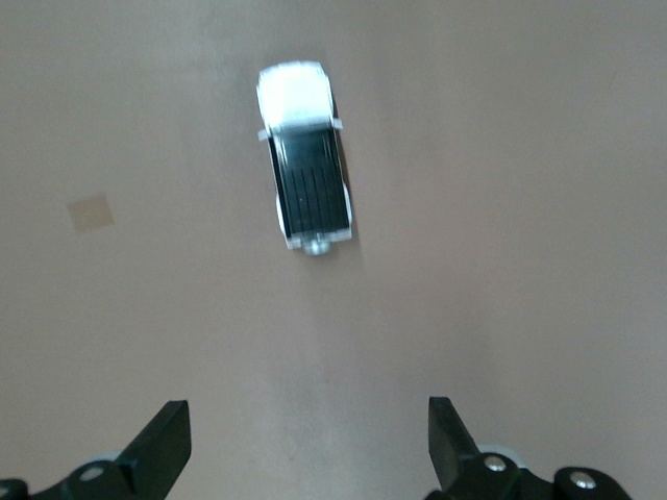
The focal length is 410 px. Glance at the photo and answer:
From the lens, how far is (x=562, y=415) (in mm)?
345

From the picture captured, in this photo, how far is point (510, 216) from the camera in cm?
32.2

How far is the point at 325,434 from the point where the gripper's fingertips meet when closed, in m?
0.191

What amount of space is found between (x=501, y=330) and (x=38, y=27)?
417 millimetres

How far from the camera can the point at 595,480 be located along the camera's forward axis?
9.2 cm

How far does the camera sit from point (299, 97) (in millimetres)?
272

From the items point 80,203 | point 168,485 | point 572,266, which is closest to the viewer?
point 168,485

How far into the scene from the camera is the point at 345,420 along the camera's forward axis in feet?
1.094

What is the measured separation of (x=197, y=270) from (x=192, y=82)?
0.140 metres

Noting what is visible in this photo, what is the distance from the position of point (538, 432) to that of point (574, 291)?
0.415 feet

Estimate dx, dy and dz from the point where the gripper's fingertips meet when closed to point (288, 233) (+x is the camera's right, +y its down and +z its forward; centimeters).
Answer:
(-2.2, -7.6, 10.8)

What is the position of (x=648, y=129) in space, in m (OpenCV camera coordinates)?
(0.250, -0.100, 0.321)

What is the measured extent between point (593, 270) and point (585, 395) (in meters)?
0.109

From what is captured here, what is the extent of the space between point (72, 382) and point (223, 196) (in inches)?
7.49

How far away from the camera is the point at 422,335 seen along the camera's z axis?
0.329 metres

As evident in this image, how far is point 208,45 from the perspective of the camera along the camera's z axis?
0.961 feet

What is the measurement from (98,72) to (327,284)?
23.0cm

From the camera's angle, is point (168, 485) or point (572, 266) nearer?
point (168, 485)

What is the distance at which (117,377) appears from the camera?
317mm

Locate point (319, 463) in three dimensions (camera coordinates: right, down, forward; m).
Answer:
(-0.014, 0.175, 0.336)

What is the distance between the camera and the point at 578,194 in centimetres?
32.3

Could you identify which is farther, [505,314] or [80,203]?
[505,314]

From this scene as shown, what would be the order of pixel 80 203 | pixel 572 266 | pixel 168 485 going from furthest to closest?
pixel 572 266 → pixel 80 203 → pixel 168 485

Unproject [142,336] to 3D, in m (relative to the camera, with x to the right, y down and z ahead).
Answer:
(-0.152, 0.065, 0.315)

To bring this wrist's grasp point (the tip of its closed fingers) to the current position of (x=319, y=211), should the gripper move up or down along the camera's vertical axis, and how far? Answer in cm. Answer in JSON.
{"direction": "up", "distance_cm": 9.1}

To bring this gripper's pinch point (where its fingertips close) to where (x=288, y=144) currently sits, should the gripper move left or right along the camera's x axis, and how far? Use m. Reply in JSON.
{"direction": "left", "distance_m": 0.022}

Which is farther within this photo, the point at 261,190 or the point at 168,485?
the point at 261,190
